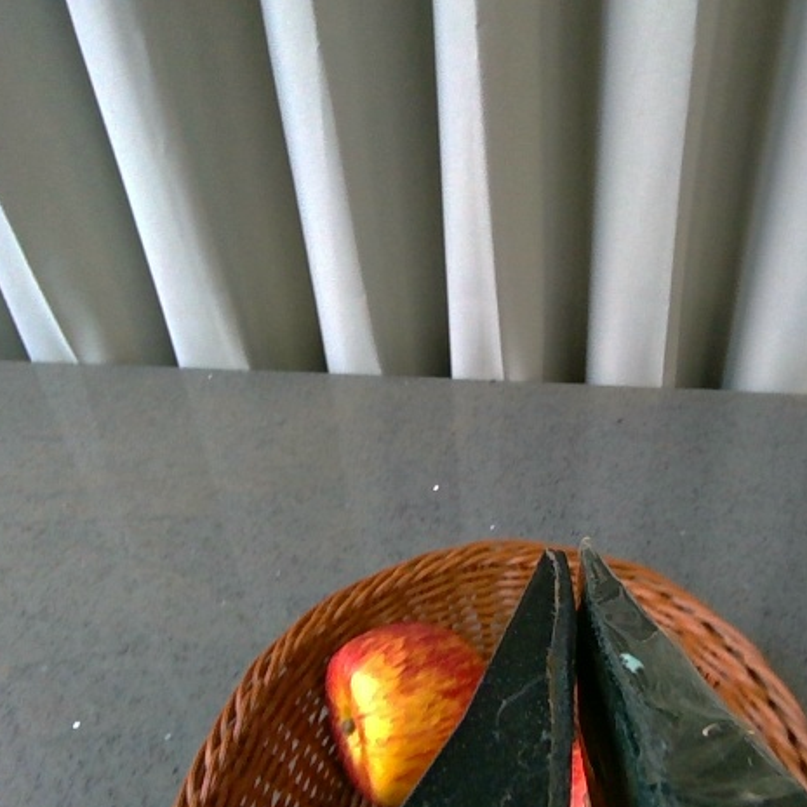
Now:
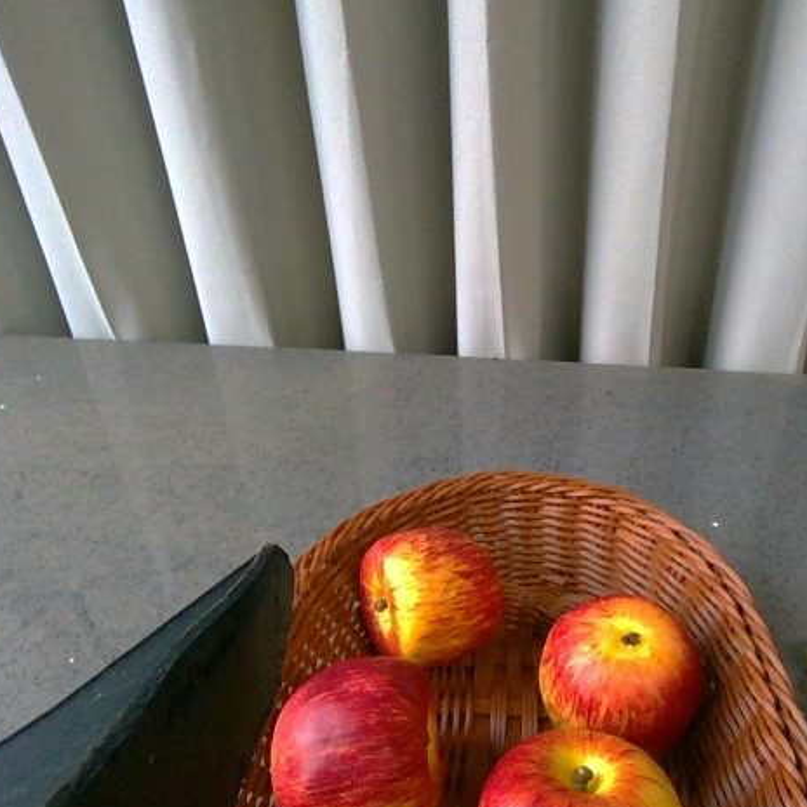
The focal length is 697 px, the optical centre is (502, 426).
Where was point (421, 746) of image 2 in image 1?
out of view
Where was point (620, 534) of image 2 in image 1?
hidden
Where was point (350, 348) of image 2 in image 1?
[333, 370]
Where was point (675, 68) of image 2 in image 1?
[694, 56]
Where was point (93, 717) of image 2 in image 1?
on the gripper
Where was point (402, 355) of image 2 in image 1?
[390, 378]
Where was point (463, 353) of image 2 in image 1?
[457, 375]
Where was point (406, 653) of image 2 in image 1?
[378, 793]
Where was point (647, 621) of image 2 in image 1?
hidden
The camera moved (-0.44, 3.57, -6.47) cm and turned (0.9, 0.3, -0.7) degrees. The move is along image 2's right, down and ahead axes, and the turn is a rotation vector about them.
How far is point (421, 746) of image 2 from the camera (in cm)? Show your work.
Same point in image 1: out of view, so can't triangulate
Estimated depth: about 25.0 cm
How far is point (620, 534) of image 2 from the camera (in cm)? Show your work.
Same point in image 1: hidden, so can't triangulate
Estimated depth: about 38.1 cm
